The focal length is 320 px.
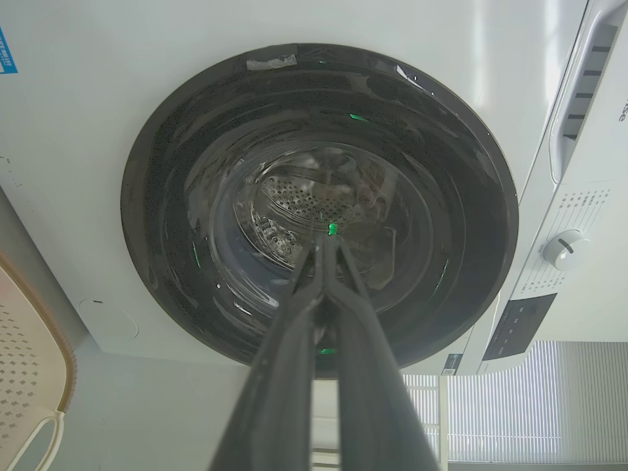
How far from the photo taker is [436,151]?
32.4cm

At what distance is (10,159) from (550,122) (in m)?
0.698

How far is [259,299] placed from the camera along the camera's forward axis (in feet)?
1.709

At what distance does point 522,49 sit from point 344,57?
185 mm

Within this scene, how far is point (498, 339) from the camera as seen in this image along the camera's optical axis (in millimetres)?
560

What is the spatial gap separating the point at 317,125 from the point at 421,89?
0.110 m

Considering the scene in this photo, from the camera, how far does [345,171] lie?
0.421m

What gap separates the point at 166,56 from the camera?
13.74 inches

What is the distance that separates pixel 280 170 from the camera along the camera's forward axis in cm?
42.8

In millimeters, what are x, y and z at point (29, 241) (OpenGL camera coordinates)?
(-453, -10, -526)

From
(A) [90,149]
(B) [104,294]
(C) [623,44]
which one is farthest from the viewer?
(B) [104,294]

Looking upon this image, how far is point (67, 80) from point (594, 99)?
605 mm

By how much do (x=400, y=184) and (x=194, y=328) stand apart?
1.211 feet

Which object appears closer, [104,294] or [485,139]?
[485,139]

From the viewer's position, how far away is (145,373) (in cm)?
76.7

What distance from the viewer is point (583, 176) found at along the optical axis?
380 mm

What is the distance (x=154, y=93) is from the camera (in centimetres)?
37.2

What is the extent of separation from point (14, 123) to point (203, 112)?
0.909 feet

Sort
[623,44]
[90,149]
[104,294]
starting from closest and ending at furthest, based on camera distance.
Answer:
[623,44] < [90,149] < [104,294]

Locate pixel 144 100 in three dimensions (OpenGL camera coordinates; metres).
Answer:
(-0.197, 0.158, -0.377)

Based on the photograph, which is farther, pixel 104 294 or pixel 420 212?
pixel 104 294

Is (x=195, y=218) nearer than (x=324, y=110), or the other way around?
(x=324, y=110)

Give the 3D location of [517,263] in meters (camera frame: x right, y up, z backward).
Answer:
(0.296, -0.040, -0.452)
